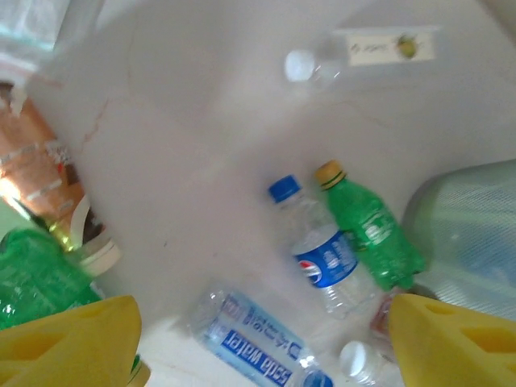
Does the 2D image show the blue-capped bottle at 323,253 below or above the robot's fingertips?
In the 2D image, the blue-capped bottle at 323,253 is above the robot's fingertips.
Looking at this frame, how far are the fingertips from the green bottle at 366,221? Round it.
0.25 m, roughly.
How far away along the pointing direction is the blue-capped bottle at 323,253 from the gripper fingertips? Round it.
0.18 m in the pointing direction.
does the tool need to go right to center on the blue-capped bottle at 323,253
yes
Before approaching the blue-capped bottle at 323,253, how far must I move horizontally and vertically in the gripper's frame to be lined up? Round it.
Move the gripper 0.06 m right and 0.11 m down.
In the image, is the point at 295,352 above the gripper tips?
No.
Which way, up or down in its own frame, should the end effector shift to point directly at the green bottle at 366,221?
In the tool frame, the vertical direction toward the green bottle at 366,221 is down.
